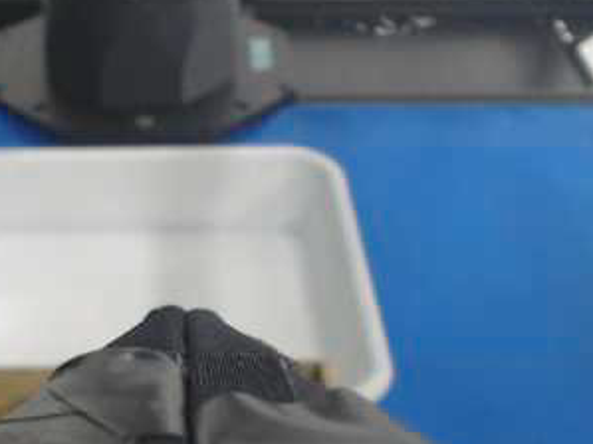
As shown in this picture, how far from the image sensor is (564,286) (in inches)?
28.28

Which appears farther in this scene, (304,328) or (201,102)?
(201,102)

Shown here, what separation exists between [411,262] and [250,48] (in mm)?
261

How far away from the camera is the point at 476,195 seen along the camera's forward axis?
0.80 metres

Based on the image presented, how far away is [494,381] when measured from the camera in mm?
644

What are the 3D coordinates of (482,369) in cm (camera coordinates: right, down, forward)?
(9.5, 7.6, 65.2)

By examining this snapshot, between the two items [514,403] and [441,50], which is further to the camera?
[441,50]

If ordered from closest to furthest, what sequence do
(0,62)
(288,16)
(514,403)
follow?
1. (514,403)
2. (0,62)
3. (288,16)

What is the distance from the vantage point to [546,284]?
0.72 meters

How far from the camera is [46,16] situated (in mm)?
836

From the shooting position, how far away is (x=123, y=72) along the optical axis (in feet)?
2.66

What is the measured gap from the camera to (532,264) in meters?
0.74

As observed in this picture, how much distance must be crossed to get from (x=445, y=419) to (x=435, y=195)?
0.21m

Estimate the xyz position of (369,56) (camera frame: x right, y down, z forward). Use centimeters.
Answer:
(5.4, -12.3, 95.4)

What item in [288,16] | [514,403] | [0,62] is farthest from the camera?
[288,16]

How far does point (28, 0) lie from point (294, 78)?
0.22 m

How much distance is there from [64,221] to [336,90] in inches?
10.02

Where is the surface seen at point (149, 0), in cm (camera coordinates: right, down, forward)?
(-9.1, -13.7, 79.0)

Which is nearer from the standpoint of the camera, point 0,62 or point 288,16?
point 0,62

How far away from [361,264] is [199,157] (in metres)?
0.13

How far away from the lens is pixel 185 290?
692 mm

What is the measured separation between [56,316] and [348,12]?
437mm

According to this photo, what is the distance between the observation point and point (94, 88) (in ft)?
2.67
